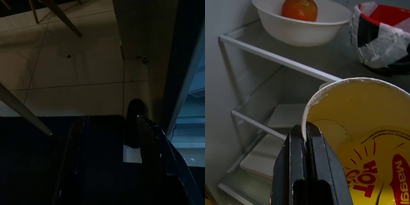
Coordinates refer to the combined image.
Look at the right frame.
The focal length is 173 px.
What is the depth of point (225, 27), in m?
0.291
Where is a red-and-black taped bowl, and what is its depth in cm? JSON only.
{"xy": [389, 34], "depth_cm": 19.0}
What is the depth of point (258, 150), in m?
0.527
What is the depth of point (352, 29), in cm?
23.1
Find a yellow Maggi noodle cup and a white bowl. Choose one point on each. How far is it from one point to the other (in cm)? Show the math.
Yellow Maggi noodle cup: pixel (364, 128), depth ≈ 14.1 cm
White bowl: pixel (300, 26), depth ≈ 23.2 cm
Difference in the image plane ≈ 13.1 cm
Depth difference = 23.2 − 14.1 = 9.1 cm
Straight-line distance = √(difference in the image plane² + depth difference²) = √(13.1² + 9.1²) = 16.0 cm
